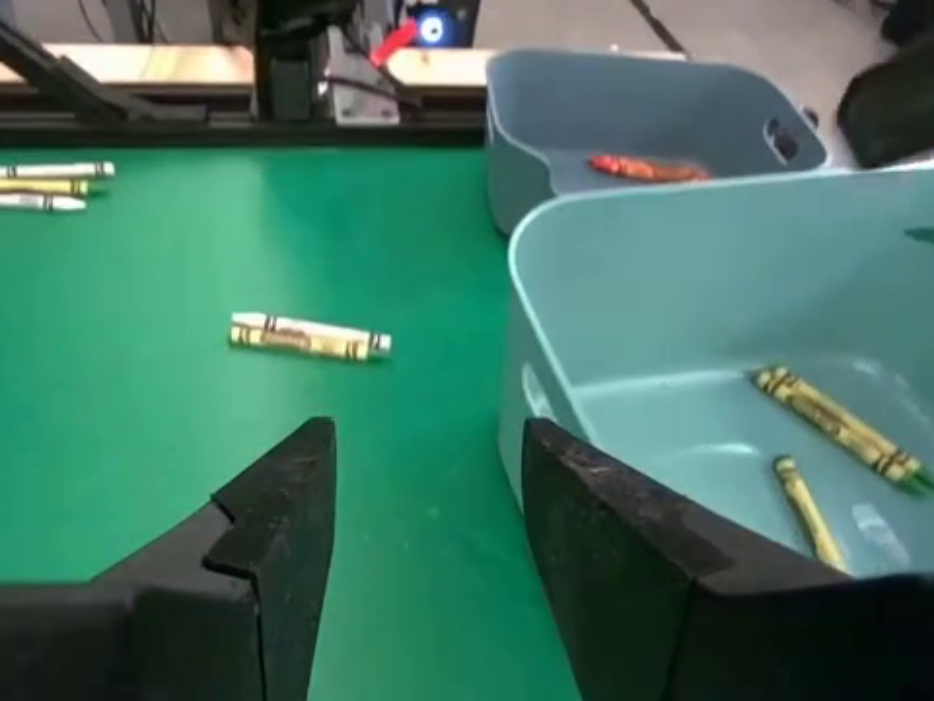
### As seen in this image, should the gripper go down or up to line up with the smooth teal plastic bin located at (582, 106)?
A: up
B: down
A

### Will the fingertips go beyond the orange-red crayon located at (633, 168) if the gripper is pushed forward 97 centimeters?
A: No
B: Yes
B

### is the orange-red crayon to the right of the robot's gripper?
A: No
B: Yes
B

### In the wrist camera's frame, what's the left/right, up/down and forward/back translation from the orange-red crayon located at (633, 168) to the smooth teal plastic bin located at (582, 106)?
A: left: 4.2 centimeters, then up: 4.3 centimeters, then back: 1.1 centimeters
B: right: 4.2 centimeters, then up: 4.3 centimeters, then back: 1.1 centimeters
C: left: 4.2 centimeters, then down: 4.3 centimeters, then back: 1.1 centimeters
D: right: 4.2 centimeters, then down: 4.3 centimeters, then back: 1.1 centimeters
A

